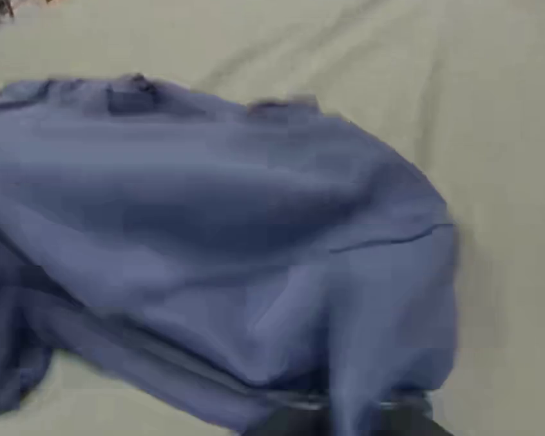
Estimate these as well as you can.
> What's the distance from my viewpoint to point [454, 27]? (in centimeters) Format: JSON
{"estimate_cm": 27.7}
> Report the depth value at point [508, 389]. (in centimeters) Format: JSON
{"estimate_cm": 9.7}
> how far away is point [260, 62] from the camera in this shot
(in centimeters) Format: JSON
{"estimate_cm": 26.6}
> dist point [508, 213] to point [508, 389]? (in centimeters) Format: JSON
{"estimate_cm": 8.1}
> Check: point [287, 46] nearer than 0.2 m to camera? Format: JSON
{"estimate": false}
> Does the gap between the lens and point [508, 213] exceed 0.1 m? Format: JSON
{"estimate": true}
